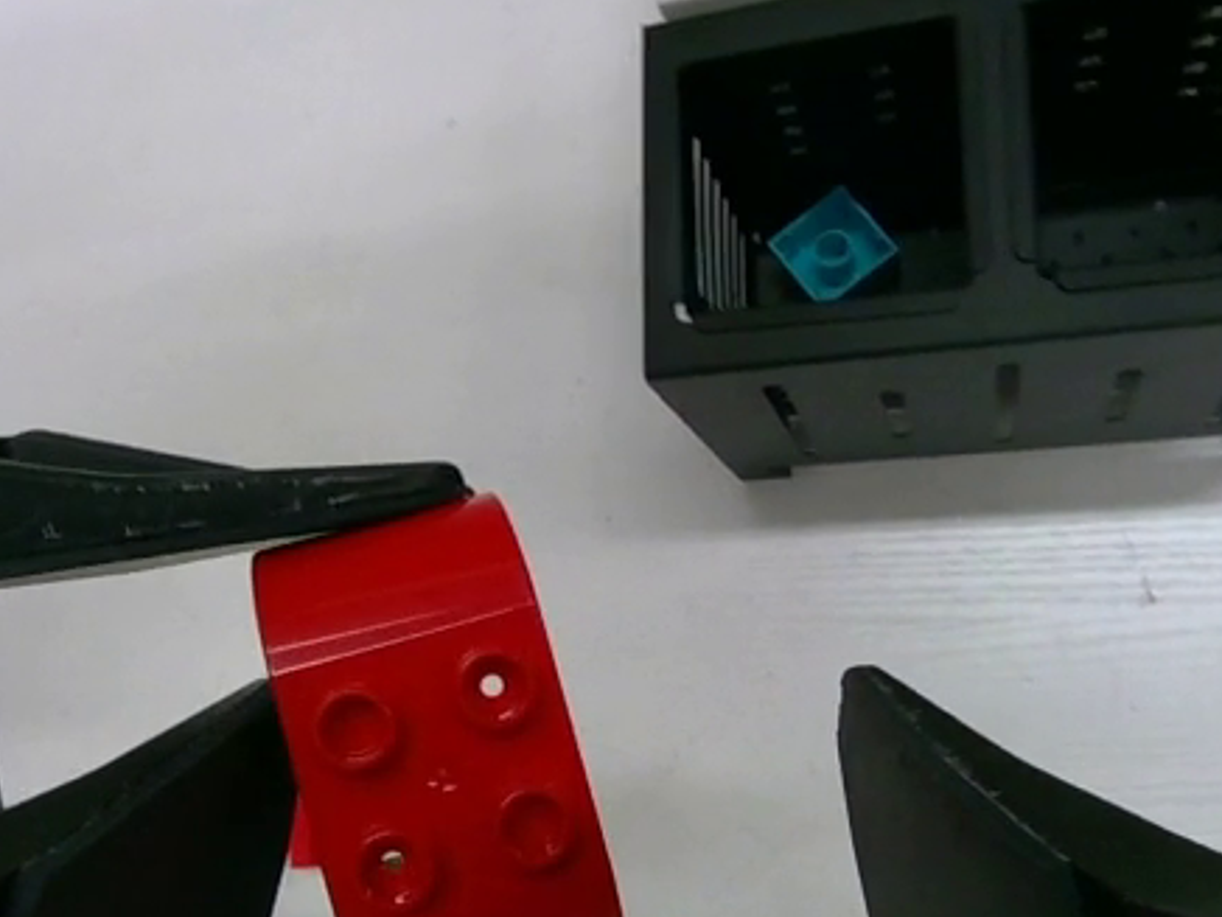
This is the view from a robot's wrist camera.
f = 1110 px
Which side should I shove the teal lego located at <833, 245> from, left or right, so it slides out of the frame across the more distant side edge?
right

With y measured downward from the top of the image, whose center has the lower y number, the large red lego located at <441, 764> or the teal lego located at <833, 245>?
the teal lego

Would lifting the teal lego located at <833, 245> straight up in the picture leave it on the right side of the image?
yes

Moving the teal lego located at <833, 245> and the large red lego located at <441, 764> only sideways so that one eclipses the other as seen from the camera, which does the eclipsing, the teal lego located at <833, 245> or the large red lego located at <441, 764>?
the large red lego

